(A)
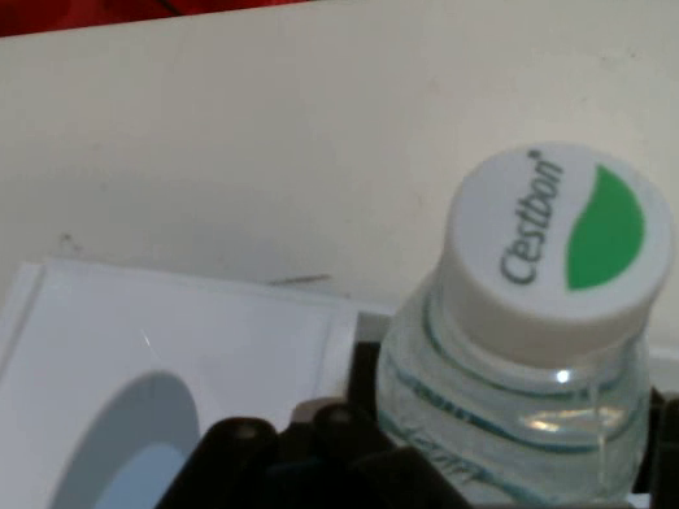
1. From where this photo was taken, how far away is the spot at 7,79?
39.7cm
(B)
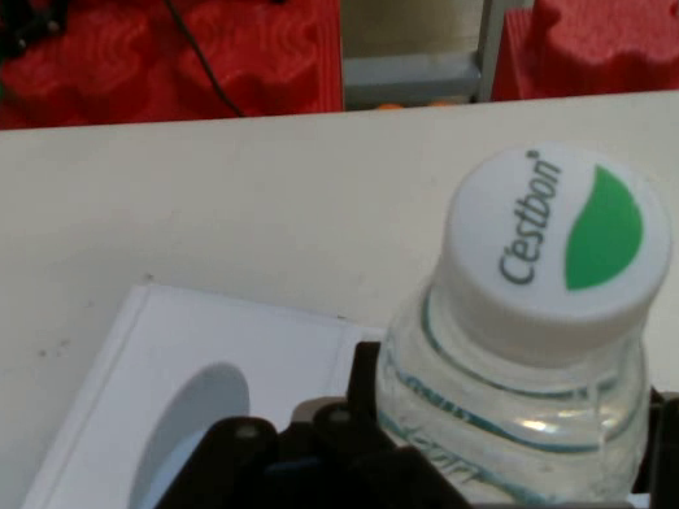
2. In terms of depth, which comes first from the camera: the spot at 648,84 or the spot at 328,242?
the spot at 328,242
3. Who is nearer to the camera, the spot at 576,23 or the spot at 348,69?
the spot at 576,23
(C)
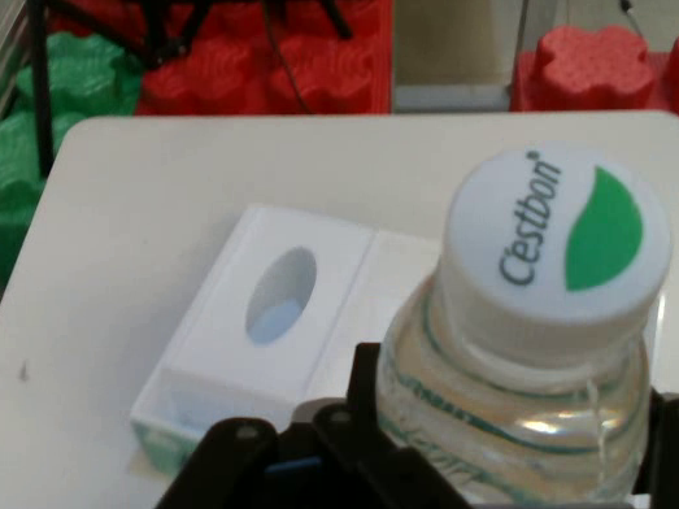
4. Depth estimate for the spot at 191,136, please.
76.4cm
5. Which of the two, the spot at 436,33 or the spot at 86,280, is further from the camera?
the spot at 436,33
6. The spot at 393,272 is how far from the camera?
56.4cm
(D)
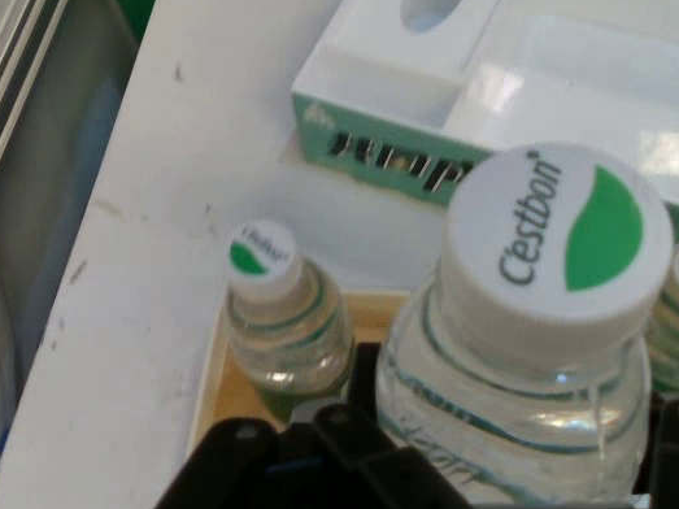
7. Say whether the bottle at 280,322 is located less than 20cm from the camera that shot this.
nope
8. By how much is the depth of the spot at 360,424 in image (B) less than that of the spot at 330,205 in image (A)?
21.3cm
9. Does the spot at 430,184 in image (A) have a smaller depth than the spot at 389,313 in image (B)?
yep
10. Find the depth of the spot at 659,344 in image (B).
42.3cm
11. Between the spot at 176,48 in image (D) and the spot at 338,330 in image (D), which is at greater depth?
the spot at 176,48 in image (D)
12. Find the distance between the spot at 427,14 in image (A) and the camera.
40.5cm
